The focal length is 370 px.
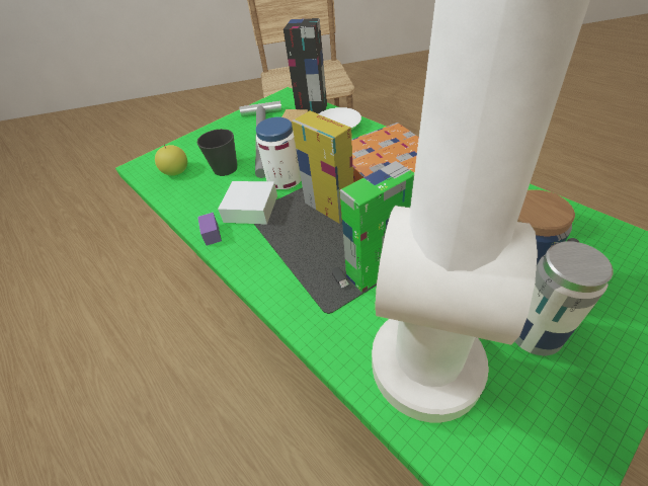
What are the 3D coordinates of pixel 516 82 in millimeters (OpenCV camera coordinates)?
(105, -88, 201)

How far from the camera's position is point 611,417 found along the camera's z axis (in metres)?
0.417

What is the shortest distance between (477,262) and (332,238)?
38.5cm

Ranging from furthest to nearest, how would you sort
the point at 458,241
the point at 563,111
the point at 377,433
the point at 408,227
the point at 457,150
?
the point at 563,111 → the point at 377,433 → the point at 408,227 → the point at 458,241 → the point at 457,150

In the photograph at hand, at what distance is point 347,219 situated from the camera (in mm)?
480

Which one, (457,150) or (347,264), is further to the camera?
(347,264)

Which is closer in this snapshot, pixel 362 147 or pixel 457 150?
pixel 457 150

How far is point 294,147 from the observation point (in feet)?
2.316

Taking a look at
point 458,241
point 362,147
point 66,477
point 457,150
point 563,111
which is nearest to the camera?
point 457,150

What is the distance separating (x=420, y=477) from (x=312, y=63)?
828 mm

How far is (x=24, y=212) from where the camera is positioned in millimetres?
2098

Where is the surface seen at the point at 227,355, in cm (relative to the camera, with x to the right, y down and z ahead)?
(-35.7, 41.7, 136.2)

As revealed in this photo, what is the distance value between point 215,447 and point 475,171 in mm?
1222

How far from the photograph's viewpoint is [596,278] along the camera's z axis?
1.208 ft

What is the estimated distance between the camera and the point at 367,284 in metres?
0.555

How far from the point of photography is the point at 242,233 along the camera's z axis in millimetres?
682

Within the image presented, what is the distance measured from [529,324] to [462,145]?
0.311m

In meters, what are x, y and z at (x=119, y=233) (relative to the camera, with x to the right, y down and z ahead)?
(-1.049, -0.049, 1.894)

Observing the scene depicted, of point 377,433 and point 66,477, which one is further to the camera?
point 66,477

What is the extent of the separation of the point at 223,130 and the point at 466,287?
67.5 centimetres

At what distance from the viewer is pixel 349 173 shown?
619mm

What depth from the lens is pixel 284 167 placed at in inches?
28.18

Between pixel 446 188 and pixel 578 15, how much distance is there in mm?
112
